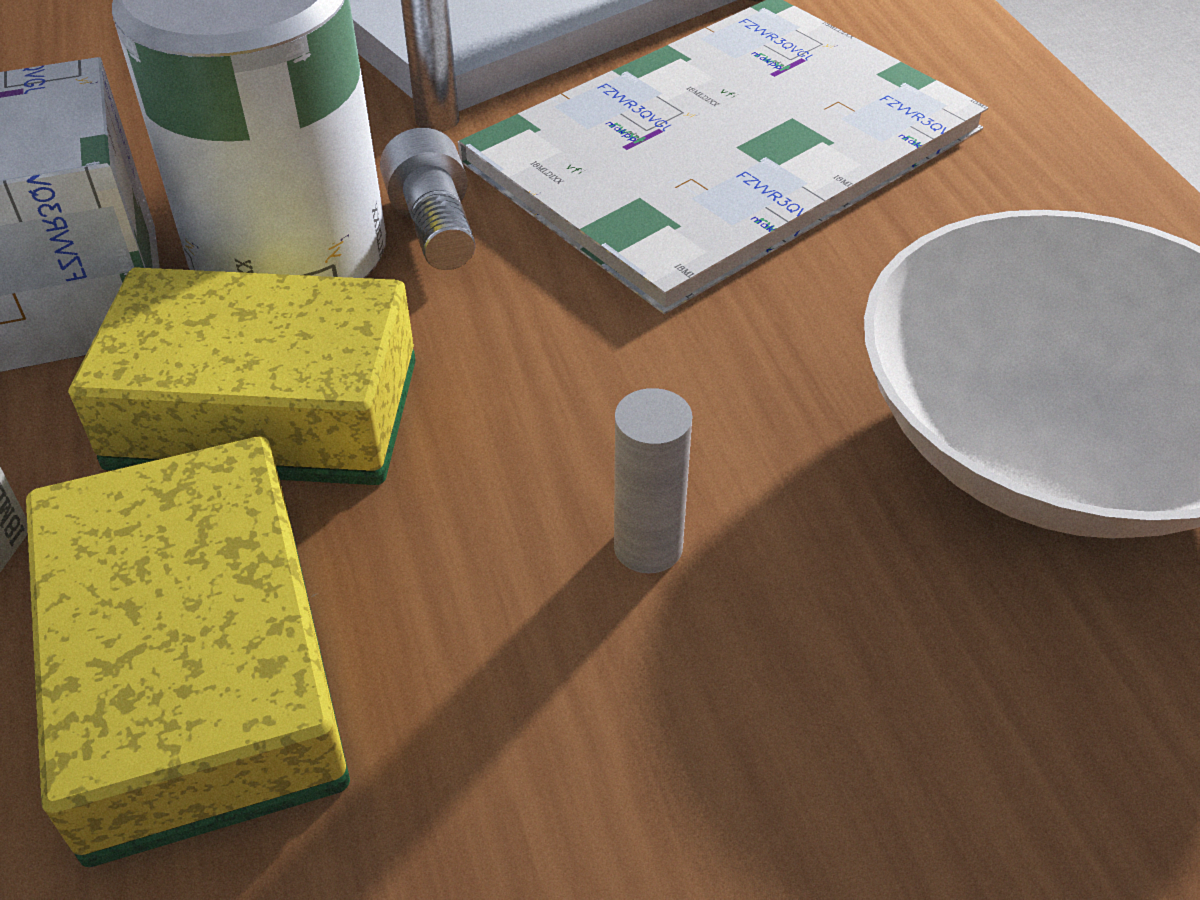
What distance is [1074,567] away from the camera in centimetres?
38.7

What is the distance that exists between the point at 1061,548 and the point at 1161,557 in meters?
0.030

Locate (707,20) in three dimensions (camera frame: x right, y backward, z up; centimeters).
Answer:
(5.1, -60.9, 20.4)

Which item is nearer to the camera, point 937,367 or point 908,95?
point 937,367

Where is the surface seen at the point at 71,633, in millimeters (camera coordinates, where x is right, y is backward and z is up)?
(-137, -333, -48)

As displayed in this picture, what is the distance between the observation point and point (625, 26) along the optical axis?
587 mm

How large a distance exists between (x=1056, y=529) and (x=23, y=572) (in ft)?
1.004

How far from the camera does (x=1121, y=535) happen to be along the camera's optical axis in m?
0.360

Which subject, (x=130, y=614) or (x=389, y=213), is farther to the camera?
(x=389, y=213)

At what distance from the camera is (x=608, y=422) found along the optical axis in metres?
0.429

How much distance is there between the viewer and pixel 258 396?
0.386 m

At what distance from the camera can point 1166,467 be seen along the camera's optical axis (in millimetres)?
409

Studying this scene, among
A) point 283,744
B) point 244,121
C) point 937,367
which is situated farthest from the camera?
point 937,367

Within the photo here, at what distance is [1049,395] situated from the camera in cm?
43.1

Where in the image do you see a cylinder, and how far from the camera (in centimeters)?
(651, 478), 35.4 centimeters

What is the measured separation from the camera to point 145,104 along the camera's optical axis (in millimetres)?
414

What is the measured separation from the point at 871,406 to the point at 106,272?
0.261m

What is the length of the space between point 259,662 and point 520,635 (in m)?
0.077
